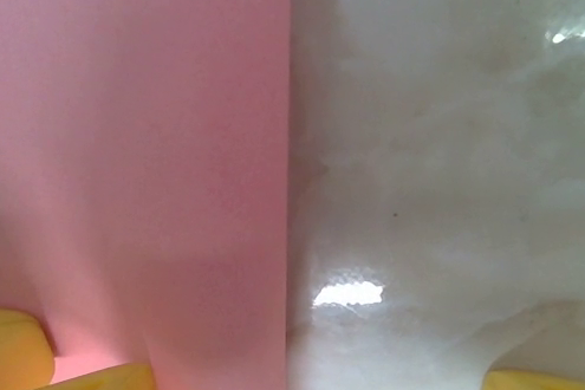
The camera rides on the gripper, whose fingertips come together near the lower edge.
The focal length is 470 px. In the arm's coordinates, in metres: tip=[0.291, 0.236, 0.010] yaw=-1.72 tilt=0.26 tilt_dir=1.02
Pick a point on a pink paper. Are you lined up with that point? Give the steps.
Pink paper: pixel (115, 127)
Where the gripper would land: (329, 370)
Error right in the image ≈ -0.040 m
Error up in the image ≈ 0.050 m
Image right, in the arm's axes = (cos(yaw), sin(yaw)) = (cos(-1.72), sin(-1.72)) = (-0.149, -0.989)
Image up, in the arm's axes = (-sin(yaw), cos(yaw)) = (0.989, -0.149)
Move = error right × image right + error up × image up = -0.040 × (-0.149, -0.989) + 0.050 × (0.989, -0.149) = (0.055, 0.032) m
Goal = tip + move = (0.291, 0.236) + (0.055, 0.032) = (0.346, 0.268) m
Length of the move = √(0.055² + 0.032²) = 0.064 m
Lined up (within 0.02 m)? 0.064 ≥ 0.02, so no
